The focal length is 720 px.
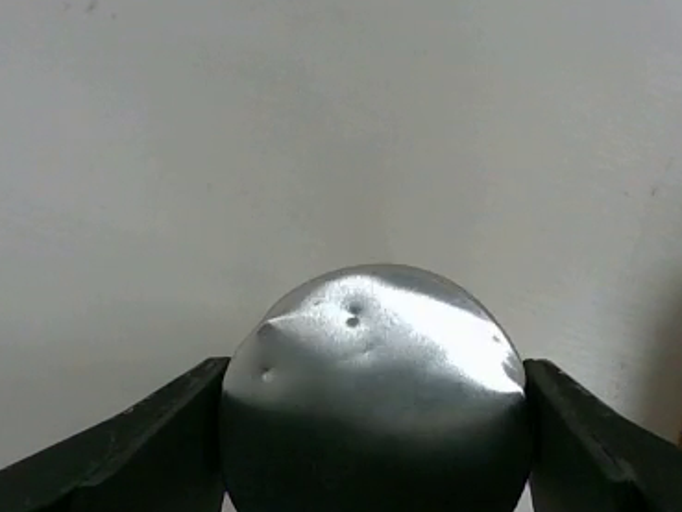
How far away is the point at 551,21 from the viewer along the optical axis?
0.999 ft

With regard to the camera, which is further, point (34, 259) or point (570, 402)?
point (34, 259)

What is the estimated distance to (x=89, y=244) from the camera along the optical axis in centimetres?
29.7

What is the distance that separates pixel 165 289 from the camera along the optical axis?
291mm

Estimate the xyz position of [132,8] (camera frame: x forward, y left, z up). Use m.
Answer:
(0.319, 0.088, 0.105)

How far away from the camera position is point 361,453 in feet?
0.40

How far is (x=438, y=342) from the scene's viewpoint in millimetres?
126

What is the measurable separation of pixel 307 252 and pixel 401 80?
0.08m

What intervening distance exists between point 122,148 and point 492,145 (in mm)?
151

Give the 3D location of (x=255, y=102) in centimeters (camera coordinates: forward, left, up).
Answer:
(30.6, 3.5, 6.3)

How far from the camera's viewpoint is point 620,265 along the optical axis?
0.28 m

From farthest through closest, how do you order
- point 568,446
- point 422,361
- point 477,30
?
point 477,30
point 422,361
point 568,446

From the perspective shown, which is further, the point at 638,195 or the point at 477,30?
the point at 477,30

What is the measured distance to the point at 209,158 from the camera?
0.30 metres

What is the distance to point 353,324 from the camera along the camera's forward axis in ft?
0.42

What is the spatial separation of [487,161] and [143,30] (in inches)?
6.11

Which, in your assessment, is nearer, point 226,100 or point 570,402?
point 570,402

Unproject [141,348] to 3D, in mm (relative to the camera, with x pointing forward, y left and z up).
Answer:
(286, 77, -36)

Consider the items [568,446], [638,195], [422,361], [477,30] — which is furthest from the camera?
[477,30]

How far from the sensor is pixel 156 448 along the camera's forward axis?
0.10m

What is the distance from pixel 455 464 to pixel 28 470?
0.07 m

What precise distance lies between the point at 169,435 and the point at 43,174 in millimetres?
227

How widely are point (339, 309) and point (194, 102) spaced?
0.20 metres
